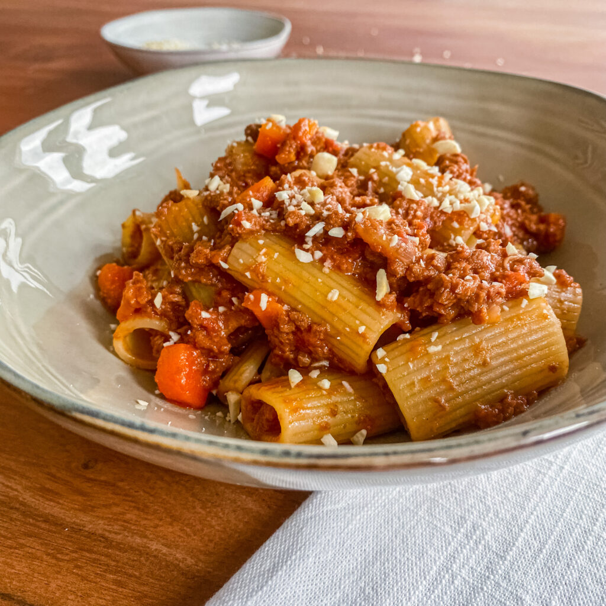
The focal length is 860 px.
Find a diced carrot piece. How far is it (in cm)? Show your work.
Position in the image: (181, 376)
Edges: (172, 345), (192, 408)
Size in the image = √((192 − 172)² + (408 − 345)²) = 66 px
True size ≈ 1.8 cm
Depth = focal length × true size / size in the image = 860 × 1.8 / 66 = 23.5 cm
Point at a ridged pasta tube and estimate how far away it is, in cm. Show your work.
Position in the image: (472, 366)
Edges: (394, 395), (563, 335)
Size in the image = √((563 − 394)² + (395 − 335)²) = 179 px
True size ≈ 4.7 cm
Depth = focal length × true size / size in the image = 860 × 4.7 / 179 = 22.6 cm
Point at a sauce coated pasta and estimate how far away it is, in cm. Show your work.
Position in the image: (345, 289)
Edges: (98, 275), (582, 297)
Size in the image = √((582 − 98)² + (297 − 275)²) = 484 px
True size ≈ 13.1 cm
Depth = focal length × true size / size in the image = 860 × 13.1 / 484 = 23.3 cm
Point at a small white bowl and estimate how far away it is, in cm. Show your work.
Position in the image: (195, 36)
Edges: (106, 40), (289, 32)
Size in the image = √((289 − 106)² + (40 − 32)²) = 183 px
True size ≈ 8.9 cm
Depth = focal length × true size / size in the image = 860 × 8.9 / 183 = 41.8 cm
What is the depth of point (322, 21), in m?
0.493
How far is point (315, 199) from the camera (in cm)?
23.6
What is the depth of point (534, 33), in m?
0.487
